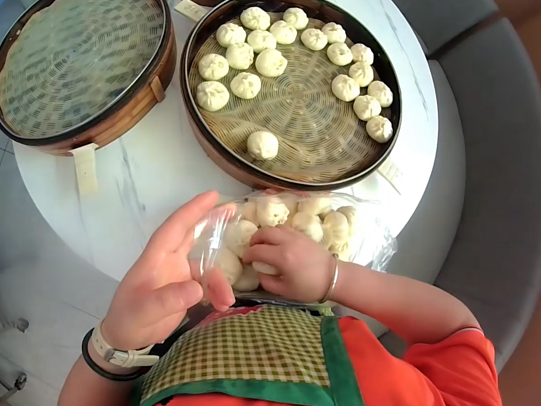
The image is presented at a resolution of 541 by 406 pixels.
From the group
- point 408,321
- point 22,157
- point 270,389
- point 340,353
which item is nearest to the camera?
point 270,389

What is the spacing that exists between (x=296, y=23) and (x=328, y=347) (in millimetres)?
540

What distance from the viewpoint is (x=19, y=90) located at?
37.7 centimetres

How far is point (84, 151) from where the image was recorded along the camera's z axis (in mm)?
411

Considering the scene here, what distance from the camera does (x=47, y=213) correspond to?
0.44 meters

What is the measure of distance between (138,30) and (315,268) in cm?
52.4

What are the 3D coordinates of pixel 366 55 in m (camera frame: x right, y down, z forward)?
(0.206, -0.294, 0.498)

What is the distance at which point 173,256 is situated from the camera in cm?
20.6

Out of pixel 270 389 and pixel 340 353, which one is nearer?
pixel 270 389

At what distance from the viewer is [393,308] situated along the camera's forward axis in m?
0.31

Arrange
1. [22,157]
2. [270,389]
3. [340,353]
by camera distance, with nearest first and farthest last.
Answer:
[270,389], [340,353], [22,157]

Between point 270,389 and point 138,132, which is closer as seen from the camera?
point 270,389

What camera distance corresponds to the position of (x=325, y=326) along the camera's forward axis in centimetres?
28.1

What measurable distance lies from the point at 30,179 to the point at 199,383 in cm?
54.5

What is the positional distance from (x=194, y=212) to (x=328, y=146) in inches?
13.72

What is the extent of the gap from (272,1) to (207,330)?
59.3 cm

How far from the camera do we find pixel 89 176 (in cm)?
41.5

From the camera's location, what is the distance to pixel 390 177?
52.5 centimetres

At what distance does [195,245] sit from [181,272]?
0.03 metres

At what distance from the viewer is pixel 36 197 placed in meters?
0.44

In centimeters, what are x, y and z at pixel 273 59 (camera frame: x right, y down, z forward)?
(1.3, -25.1, 45.3)

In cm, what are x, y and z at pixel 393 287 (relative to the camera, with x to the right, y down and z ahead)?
(15.6, 10.1, 31.8)

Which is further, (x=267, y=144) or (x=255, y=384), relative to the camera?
(x=267, y=144)
